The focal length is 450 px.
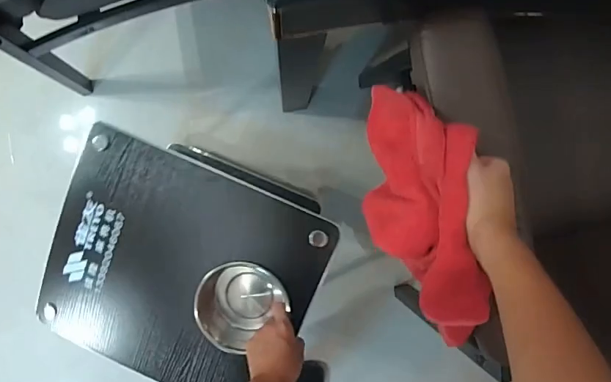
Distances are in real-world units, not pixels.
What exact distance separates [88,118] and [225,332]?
30.52 inches

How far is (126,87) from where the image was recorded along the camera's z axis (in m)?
1.119

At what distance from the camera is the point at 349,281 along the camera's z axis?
3.914ft

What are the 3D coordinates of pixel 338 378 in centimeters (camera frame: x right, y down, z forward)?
(8.8, 52.7, 119.1)

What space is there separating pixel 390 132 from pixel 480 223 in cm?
14.3

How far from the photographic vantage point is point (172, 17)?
1.104 m

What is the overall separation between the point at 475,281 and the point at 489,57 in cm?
23.2

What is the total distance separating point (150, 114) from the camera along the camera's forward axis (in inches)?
44.51

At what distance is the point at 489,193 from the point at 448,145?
0.181ft

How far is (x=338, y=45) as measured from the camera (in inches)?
43.98

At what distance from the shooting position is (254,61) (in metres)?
1.128

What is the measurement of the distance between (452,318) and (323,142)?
79.6 cm

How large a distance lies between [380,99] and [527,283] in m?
0.254

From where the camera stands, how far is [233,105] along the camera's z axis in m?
1.150

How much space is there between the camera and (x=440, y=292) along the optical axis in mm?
396

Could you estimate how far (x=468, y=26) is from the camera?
0.430 meters

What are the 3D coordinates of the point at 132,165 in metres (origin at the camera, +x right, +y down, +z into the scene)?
(-0.245, -0.040, 0.606)

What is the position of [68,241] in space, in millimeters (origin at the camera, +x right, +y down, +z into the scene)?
(-360, 67, 610)
